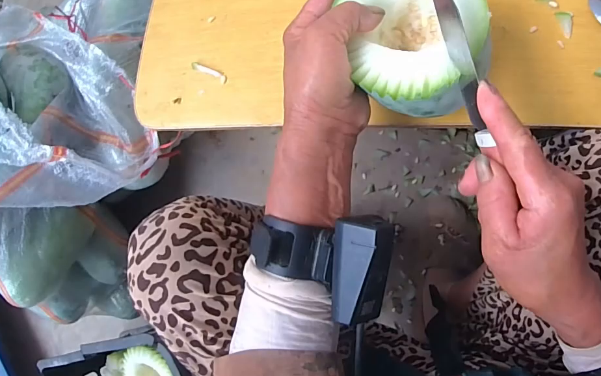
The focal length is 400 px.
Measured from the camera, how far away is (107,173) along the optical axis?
462 millimetres

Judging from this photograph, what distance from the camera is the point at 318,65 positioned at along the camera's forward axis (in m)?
0.23

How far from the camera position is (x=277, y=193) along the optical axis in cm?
26.3

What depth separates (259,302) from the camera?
26.2 cm

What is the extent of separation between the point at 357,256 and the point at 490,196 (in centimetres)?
8.6

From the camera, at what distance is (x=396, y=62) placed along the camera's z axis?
23.8cm

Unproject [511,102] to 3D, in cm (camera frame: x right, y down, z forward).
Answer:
(18.6, -7.7, 31.6)

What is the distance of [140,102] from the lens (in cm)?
42.5

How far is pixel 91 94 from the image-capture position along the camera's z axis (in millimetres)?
501

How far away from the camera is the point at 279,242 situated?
0.25 meters

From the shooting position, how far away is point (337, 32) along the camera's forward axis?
231 mm

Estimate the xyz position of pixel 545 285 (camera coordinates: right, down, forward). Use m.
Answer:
(0.131, 0.057, 0.186)

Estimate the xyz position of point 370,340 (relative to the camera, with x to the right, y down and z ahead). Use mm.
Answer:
(65, 158, 390)
